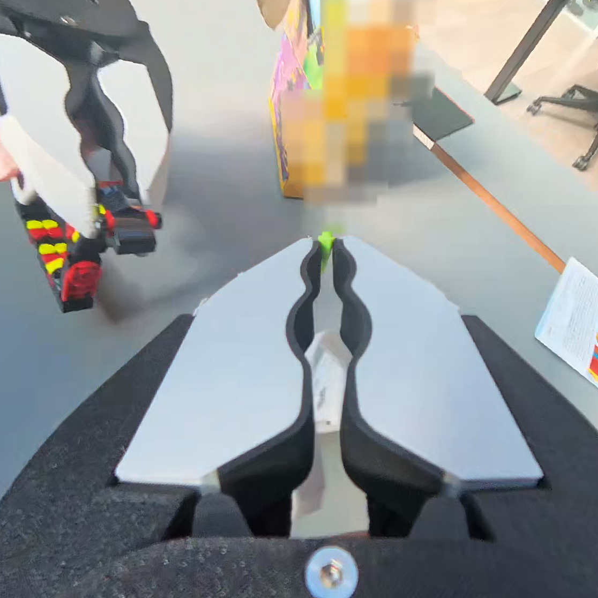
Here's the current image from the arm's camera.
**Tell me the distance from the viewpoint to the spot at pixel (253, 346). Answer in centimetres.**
8.7

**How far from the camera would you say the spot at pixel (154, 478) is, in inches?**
2.6

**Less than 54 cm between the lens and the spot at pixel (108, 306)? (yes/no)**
Yes

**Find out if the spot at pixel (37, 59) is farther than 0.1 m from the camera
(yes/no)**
Yes

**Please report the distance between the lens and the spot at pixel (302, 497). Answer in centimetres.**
26.0

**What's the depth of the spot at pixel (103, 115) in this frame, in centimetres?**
21.5

